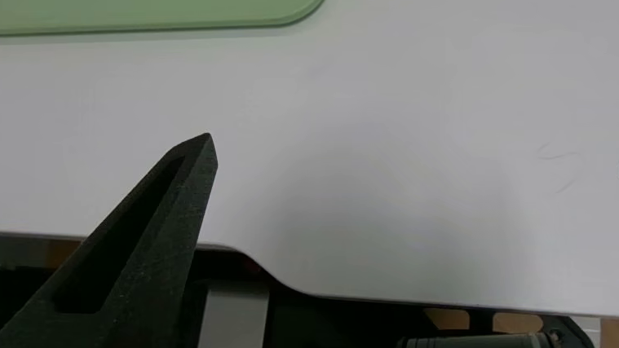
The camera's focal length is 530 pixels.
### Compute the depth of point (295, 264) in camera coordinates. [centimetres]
30.1 centimetres.

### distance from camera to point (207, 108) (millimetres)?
350 millimetres.

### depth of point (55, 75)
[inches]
15.5 inches.

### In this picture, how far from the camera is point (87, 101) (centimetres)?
37.9 centimetres.

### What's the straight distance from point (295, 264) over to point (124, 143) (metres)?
0.144 metres.

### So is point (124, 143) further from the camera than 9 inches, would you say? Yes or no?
Yes.

